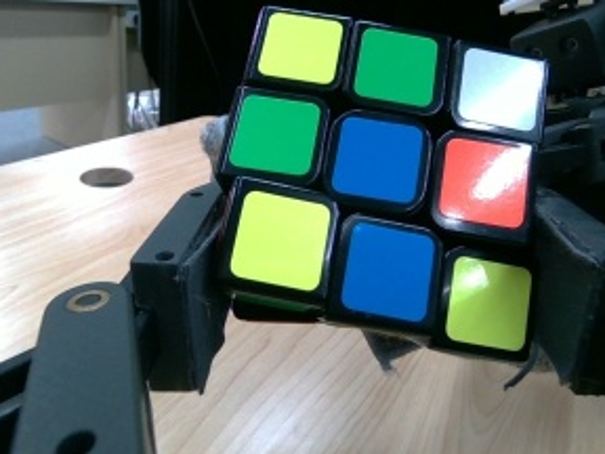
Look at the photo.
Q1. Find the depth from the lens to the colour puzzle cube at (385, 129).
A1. The depth is 8.0 cm.

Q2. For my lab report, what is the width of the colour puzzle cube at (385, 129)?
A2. My estimate is 5.5 cm.

